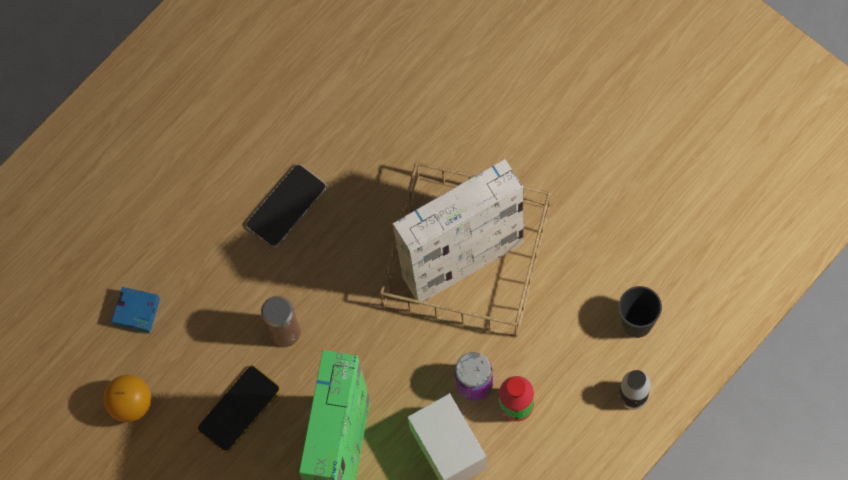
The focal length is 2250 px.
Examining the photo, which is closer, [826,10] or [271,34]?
[271,34]

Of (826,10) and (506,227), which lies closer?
(506,227)

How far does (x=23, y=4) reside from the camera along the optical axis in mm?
5009

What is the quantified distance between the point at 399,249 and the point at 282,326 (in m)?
0.231

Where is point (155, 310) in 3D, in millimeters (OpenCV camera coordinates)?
(-454, 119, 3814)

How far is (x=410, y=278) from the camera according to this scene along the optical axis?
12.199 feet

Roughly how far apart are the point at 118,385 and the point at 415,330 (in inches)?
19.80

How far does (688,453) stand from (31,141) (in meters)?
1.540

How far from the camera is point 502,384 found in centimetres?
366.6

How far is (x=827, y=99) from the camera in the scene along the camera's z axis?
3.886m

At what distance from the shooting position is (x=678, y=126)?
152.90 inches

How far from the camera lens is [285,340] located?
3752 millimetres

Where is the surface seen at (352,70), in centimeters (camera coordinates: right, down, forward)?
(-12.5, -29.6, 394.3)

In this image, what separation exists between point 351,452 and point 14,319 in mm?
658

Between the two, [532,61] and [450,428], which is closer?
[450,428]

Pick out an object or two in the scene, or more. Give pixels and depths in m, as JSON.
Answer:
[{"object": "cup", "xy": [639, 310], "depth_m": 3.781}, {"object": "bottle", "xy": [635, 389], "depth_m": 3.638}]

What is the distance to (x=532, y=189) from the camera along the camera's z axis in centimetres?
378.0

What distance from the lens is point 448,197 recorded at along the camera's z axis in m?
3.549
